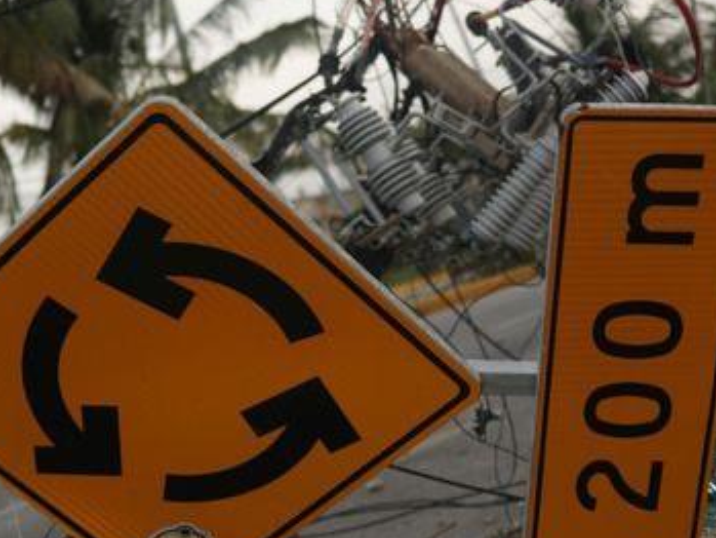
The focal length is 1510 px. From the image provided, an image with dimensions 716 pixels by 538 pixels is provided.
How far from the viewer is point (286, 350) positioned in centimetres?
254

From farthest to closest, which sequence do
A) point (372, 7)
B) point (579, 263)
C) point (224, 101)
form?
point (224, 101), point (372, 7), point (579, 263)

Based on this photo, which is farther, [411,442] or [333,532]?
[333,532]

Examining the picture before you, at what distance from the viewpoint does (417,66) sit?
7333mm

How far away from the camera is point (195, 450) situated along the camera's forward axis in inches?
101

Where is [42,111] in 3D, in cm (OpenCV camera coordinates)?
(-445, -221, 2095)

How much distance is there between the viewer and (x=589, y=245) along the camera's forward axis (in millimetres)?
2484

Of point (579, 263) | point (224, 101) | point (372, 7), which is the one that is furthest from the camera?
point (224, 101)

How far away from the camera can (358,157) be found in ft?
23.6

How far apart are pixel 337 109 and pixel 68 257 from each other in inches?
187

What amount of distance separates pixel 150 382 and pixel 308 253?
0.34 metres

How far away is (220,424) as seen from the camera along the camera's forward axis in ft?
8.35

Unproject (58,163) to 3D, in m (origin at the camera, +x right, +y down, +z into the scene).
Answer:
(-4.48, -1.58, 22.31)

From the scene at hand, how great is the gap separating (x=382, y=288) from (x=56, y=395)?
1.90ft

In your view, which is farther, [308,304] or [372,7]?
[372,7]

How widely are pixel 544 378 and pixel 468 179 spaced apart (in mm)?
4803

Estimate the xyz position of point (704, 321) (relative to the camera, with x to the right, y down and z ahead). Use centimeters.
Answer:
(57, 9, 255)

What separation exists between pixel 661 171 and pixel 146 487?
1009 millimetres

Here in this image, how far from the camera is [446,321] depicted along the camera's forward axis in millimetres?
20270

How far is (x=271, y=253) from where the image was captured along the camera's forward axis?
2.52 m

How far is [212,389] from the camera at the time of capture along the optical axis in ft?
8.29

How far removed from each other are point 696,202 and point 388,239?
4.59 meters

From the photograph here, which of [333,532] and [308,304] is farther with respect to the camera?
[333,532]
